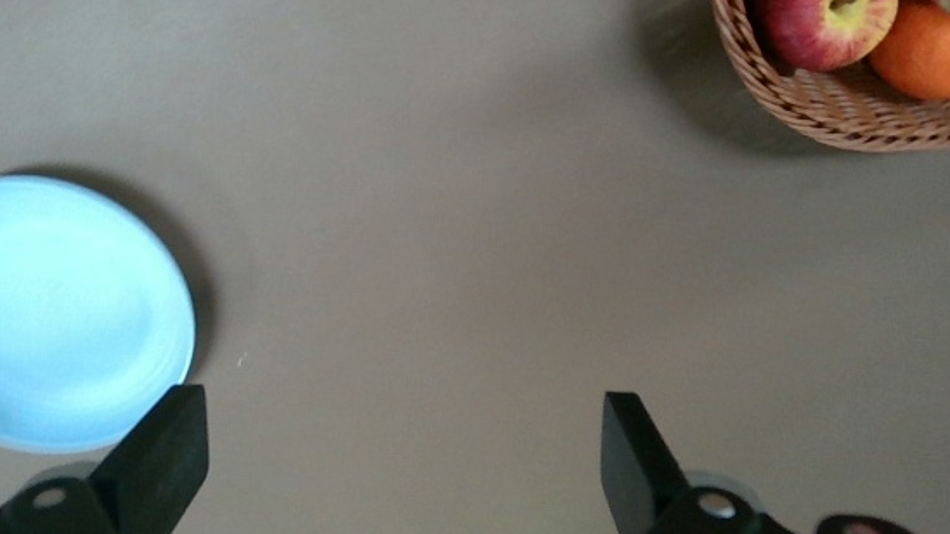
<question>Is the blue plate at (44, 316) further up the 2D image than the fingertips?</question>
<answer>Yep.</answer>
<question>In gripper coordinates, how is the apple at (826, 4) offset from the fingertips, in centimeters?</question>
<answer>21.8 cm to the right; 13.8 cm up; 21.6 cm forward.</answer>
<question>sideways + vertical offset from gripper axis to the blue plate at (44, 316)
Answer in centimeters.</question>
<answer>26.7 cm to the left; 6.0 cm down.</answer>
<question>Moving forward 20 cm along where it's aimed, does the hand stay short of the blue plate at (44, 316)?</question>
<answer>Yep.</answer>
